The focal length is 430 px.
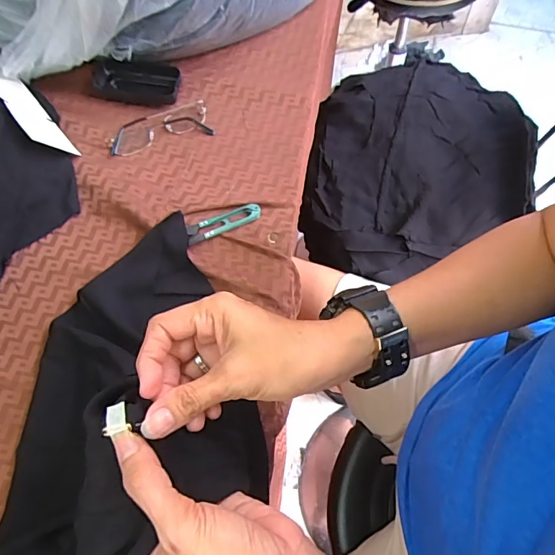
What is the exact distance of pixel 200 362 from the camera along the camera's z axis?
0.30 metres

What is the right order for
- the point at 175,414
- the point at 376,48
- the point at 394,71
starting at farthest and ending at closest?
1. the point at 376,48
2. the point at 394,71
3. the point at 175,414

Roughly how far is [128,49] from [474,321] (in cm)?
46.9

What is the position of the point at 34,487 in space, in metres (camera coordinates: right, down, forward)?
(-0.208, 0.179, 0.366)

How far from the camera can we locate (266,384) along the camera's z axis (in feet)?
0.83

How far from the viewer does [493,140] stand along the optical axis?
0.65 meters

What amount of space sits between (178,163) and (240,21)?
19.9 cm

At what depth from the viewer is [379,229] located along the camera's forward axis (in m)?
0.62

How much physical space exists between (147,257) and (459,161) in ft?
1.56

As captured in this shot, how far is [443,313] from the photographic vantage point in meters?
0.30

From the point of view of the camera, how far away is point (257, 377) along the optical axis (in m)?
0.25

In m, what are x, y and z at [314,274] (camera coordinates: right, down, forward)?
(0.051, -0.003, 0.590)

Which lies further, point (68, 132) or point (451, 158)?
point (451, 158)

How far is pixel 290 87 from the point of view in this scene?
55.8 cm

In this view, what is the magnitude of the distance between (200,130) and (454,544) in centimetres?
50.3

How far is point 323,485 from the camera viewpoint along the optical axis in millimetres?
941

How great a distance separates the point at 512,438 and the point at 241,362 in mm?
184

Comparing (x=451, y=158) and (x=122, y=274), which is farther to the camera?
(x=451, y=158)

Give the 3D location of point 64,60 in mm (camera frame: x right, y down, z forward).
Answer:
(-248, -253, 497)

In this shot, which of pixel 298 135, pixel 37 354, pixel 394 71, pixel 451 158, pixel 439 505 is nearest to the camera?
pixel 439 505

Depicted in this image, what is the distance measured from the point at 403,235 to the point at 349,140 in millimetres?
196

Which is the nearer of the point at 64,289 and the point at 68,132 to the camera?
the point at 64,289

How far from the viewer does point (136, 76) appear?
55.9cm
